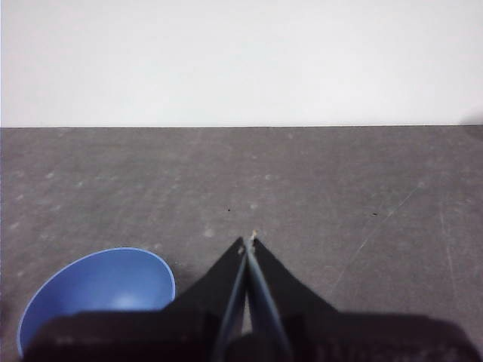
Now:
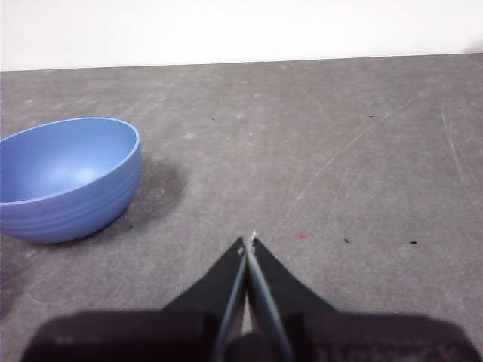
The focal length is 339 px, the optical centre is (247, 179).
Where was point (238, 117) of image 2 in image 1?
[252, 207]
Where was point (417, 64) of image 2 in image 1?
[417, 139]
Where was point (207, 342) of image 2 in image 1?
on the gripper
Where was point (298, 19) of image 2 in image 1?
[304, 91]
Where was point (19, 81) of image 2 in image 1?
[36, 144]
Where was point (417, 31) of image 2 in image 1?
[417, 104]
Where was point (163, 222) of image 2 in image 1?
hidden
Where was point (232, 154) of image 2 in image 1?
hidden
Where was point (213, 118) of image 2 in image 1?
[228, 209]
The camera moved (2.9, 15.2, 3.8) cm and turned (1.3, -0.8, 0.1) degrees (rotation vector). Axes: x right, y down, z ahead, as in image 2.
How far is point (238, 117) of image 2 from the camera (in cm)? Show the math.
Same point in image 1: (252, 207)
Lens distortion: small
Corrected for the turn = (252, 207) rotated by (-1.3, 0.8, -0.1) degrees = (257, 215)
Shift in y = 215 - 117 = 98 px
Pixels from centre = 215 - 179 = 36 px
Depth = (focal length × move down - pixels from centre × move ahead) / shift = (339 × 15.2 - 36 × 3.8) / 98 = (5152.8 - 136.8) / 98 = 5016 / 98 = 51.2 cm
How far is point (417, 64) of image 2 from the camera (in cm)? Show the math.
Same point in image 1: (417, 139)
Lens distortion: small
Corrected for the turn = (417, 139) rotated by (-1.3, 0.8, -0.1) degrees = (422, 146)
Shift in y = 146 - 64 = 82 px
Pixels from centre = 146 - 179 = -33 px
Depth = (focal length × move down - pixels from centre × move ahead) / shift = (339 × 15.2 - (-33) × 3.8) / 82 = (5152.8 - (-125.4)) / 82 = 5278.2 / 82 = 64.4 cm
